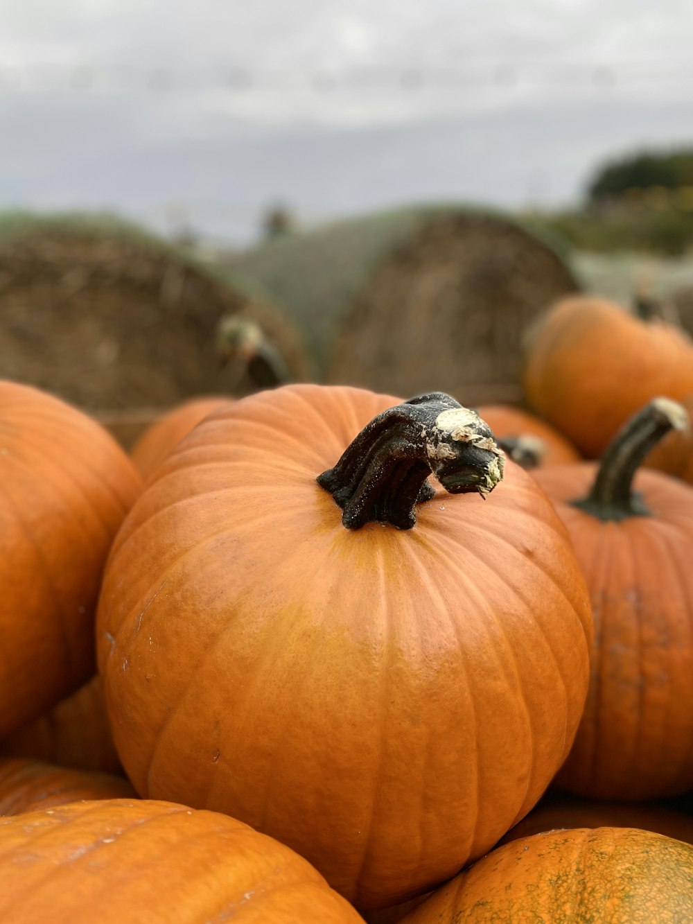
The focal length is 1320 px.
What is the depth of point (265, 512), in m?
0.72
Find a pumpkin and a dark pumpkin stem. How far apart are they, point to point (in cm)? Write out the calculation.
Pumpkin: at (345, 632), depth ≈ 66.9 cm
Dark pumpkin stem: at (411, 460), depth ≈ 68.0 cm
Difference across the image ≈ 9.4 cm
Depth difference = 68.0 − 66.9 = 1.1 cm
Total distance = √(difference across the image² + depth difference²) = √(9.4² + 1.1²) = 9.5 cm
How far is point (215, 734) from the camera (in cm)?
68.3
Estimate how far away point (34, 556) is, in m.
0.81
